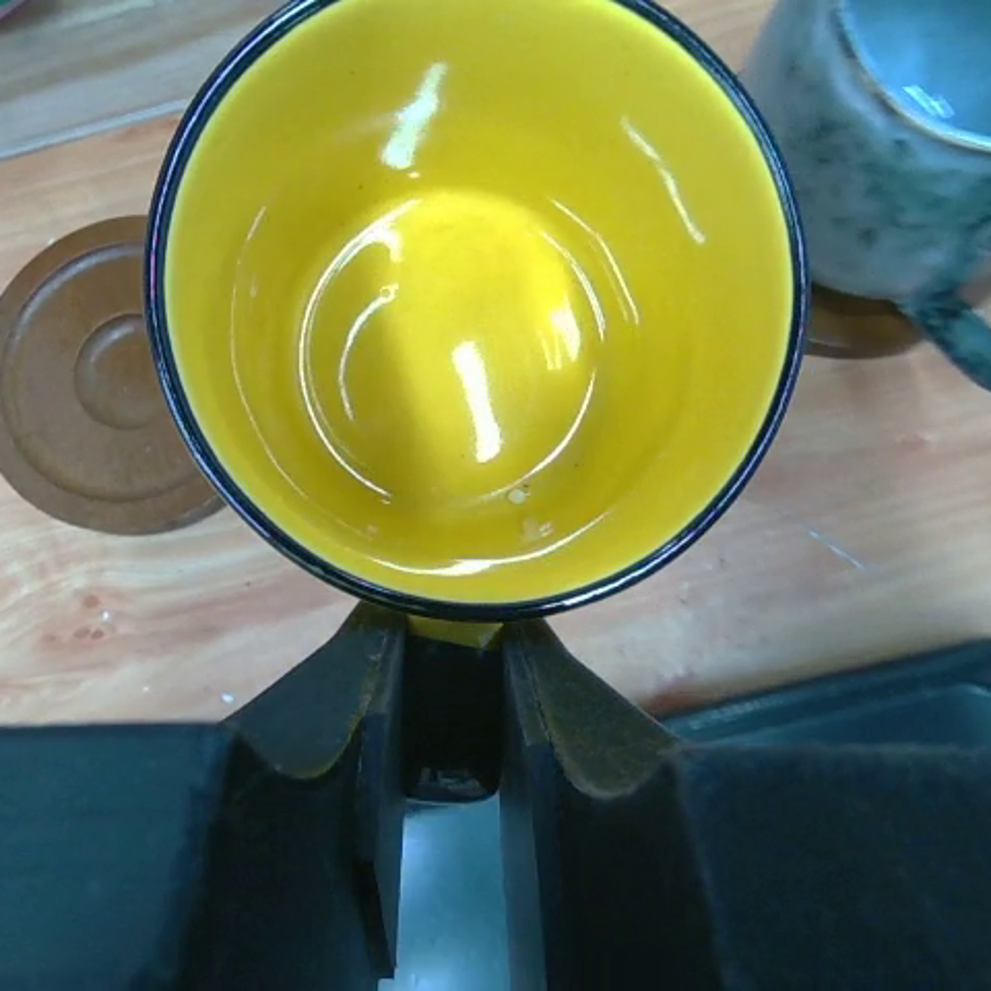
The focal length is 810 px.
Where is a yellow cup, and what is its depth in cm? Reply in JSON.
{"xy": [477, 290], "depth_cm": 13.5}
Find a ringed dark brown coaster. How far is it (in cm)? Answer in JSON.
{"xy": [79, 432], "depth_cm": 27.0}
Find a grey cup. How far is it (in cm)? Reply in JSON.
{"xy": [940, 129], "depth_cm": 17.0}
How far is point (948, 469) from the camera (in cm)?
25.5
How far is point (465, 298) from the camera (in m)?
0.14
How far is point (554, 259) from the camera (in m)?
0.13
